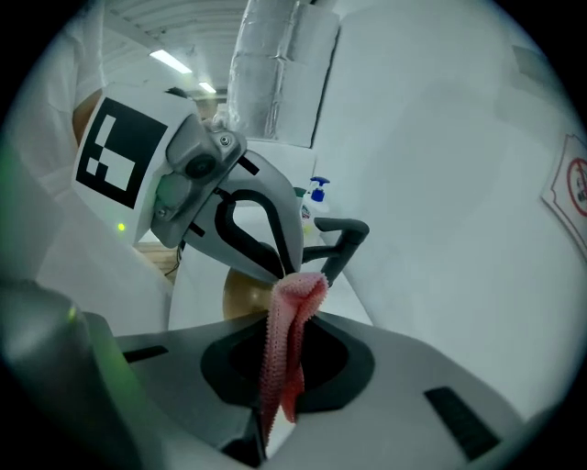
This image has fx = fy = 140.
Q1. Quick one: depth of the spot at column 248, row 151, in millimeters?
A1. 88

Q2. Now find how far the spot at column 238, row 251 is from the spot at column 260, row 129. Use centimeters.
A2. 57.0

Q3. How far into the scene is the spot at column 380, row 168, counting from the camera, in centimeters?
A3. 26.3

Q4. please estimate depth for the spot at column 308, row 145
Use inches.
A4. 21.2

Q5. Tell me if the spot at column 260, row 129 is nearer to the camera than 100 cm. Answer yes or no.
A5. yes

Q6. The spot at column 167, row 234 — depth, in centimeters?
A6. 8.8

